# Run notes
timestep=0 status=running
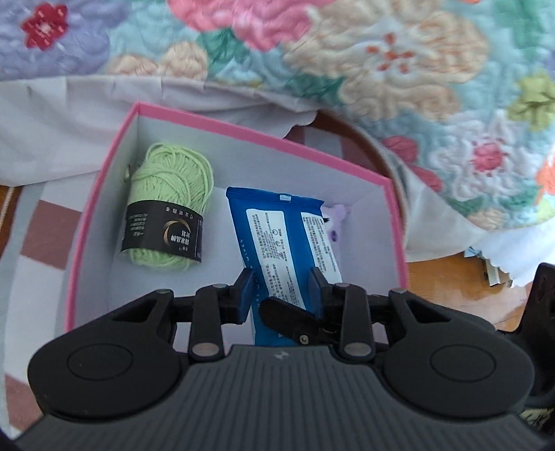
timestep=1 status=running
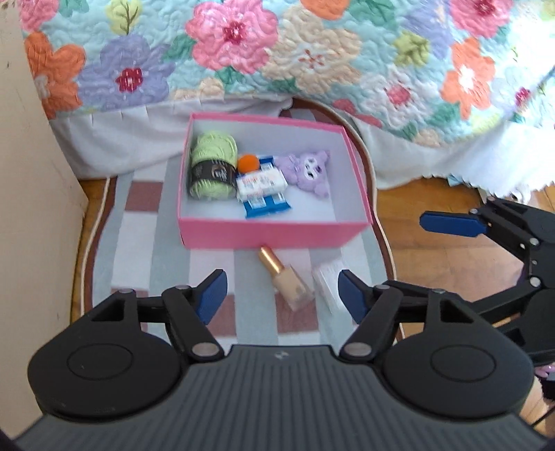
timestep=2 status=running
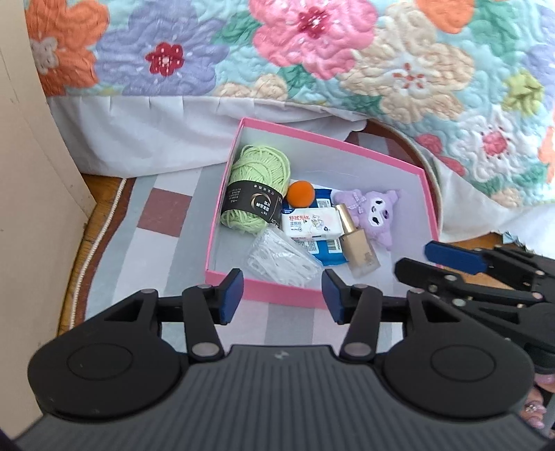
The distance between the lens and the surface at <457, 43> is 180 millimeters.
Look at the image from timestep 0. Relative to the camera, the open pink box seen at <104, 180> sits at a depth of 155 millimeters.
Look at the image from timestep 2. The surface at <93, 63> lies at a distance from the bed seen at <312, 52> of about 272 millimeters.
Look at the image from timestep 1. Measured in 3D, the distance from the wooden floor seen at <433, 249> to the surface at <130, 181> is 681 millimeters.
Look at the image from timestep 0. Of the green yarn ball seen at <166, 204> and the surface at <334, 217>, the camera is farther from the surface at <334, 217>.
